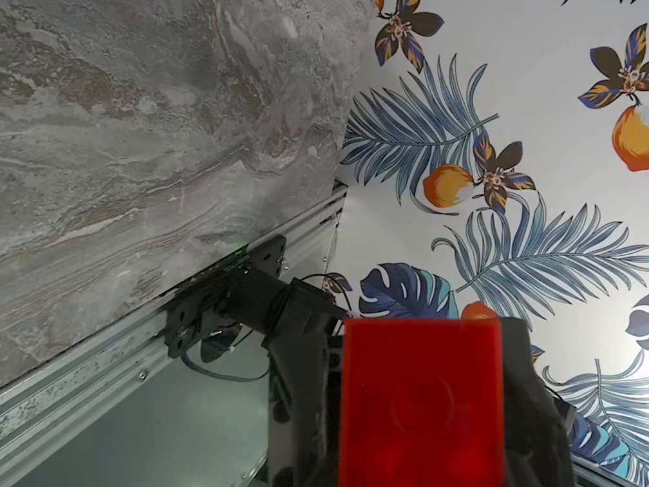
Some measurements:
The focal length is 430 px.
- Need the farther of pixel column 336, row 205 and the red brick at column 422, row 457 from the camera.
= pixel column 336, row 205
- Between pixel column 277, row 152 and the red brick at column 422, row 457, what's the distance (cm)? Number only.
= 48.4
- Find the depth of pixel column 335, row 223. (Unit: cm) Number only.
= 81.6
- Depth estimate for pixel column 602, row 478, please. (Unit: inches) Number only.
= 28.1
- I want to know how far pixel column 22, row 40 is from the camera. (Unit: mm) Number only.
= 273
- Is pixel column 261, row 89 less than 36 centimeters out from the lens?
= no
